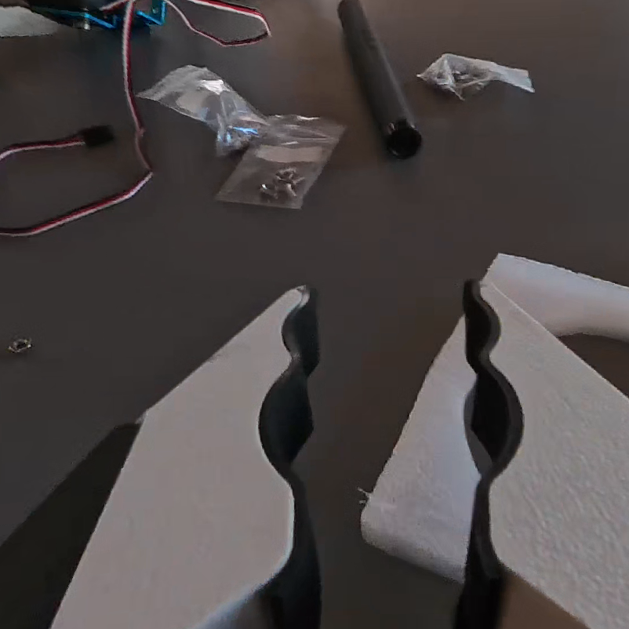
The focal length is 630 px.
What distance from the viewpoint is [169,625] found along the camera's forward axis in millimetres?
67

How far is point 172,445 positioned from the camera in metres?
0.092

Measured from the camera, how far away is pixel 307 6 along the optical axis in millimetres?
428

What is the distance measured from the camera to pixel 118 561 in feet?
0.248

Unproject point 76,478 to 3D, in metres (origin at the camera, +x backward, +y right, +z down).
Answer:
(-0.088, -0.030, 0.022)

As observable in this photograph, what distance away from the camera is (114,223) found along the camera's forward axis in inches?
11.26

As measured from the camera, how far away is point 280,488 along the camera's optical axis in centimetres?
8.3

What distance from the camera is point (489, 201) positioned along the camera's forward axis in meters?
0.269

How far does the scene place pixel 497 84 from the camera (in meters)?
0.337

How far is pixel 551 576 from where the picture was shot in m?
0.066
